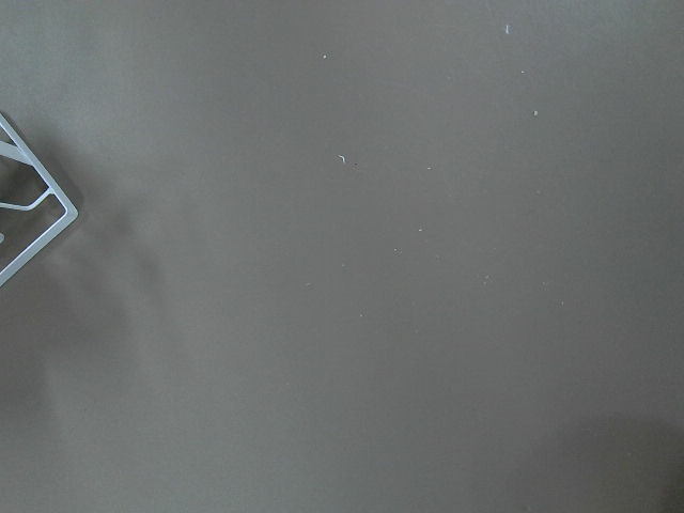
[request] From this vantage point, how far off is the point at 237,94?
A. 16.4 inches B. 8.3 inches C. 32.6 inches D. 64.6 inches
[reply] A.
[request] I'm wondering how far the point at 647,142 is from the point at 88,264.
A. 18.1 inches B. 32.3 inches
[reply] A.
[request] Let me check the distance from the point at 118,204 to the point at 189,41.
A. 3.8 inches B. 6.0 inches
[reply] B.
